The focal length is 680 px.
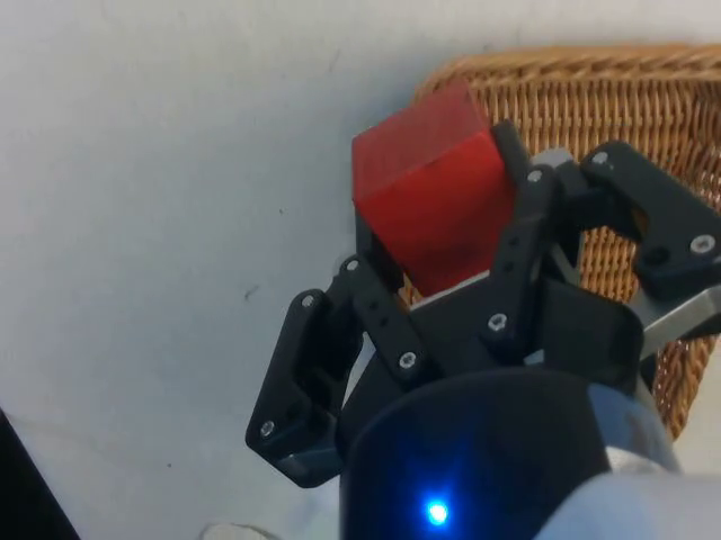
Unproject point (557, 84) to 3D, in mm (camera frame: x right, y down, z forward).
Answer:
(102, -103, 361)

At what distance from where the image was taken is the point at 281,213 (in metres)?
0.429

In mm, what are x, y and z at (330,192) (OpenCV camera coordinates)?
(-20, -55, 419)

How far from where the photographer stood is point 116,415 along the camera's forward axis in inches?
21.79

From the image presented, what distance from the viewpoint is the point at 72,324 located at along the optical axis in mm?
494

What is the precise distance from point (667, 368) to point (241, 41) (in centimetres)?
32.9

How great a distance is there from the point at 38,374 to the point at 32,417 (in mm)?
56

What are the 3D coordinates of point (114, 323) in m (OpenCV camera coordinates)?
(-0.178, 0.030, 0.493)

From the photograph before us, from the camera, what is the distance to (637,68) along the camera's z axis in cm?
30.5

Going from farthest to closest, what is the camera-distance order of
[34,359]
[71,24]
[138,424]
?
[138,424] > [34,359] > [71,24]

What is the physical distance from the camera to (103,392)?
53.7cm

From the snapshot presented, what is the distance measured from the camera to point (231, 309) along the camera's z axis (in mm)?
479

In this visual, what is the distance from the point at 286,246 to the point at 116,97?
0.436ft

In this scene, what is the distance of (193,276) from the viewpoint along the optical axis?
1.519 ft

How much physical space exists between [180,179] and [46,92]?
85mm

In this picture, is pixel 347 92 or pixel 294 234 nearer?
pixel 347 92

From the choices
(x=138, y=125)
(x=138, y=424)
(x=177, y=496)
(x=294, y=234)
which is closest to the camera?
(x=138, y=125)

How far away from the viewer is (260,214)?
0.430 meters

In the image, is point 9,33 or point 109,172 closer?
point 9,33

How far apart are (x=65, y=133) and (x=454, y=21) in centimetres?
23.0

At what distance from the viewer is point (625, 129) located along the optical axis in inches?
14.74

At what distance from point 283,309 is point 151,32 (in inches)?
7.76

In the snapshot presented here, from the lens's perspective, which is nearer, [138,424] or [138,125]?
[138,125]
